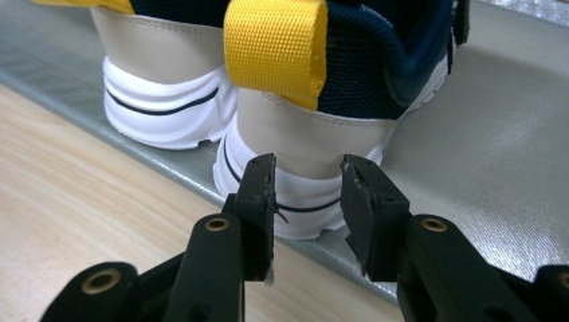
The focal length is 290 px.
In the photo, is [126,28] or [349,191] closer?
[349,191]

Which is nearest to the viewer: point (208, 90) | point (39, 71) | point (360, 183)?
point (360, 183)

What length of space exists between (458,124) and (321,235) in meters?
0.11

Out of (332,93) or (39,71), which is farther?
(39,71)

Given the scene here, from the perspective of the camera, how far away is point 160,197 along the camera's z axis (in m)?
0.16

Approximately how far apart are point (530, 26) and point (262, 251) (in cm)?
27.6

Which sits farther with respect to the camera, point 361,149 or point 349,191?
point 361,149

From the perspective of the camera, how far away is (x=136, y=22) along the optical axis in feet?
0.40

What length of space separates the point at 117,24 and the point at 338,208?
128mm

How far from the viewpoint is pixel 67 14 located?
0.22 meters

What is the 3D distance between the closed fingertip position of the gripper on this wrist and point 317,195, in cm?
2.1

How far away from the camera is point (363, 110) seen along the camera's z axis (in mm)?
110

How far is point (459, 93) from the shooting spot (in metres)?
0.19

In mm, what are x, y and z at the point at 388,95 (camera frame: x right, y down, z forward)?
(39, -24, 109)

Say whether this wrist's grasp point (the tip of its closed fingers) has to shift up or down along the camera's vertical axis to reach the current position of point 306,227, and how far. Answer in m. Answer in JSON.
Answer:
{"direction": "down", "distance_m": 0.025}

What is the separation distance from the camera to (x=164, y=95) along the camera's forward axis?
14.1 cm

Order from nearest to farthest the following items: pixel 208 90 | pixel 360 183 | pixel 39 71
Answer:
pixel 360 183 → pixel 208 90 → pixel 39 71

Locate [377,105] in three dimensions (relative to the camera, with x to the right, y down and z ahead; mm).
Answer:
(35, -21, 110)

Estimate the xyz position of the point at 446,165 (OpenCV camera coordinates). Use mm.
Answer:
(92, 3, 166)

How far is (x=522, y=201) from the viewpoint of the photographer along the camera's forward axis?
0.512 ft

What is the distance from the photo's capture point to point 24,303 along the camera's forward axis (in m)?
0.14

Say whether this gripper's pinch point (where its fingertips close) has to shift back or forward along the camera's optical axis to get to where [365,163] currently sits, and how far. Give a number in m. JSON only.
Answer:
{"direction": "back", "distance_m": 0.018}

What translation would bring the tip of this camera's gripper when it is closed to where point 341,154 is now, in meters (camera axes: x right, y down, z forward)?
(0.015, -0.009, 0.010)

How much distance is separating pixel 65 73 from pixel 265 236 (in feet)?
0.66

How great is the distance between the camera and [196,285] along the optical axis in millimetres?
52

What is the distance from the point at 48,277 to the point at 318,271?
131 millimetres

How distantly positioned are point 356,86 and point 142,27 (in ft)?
0.30
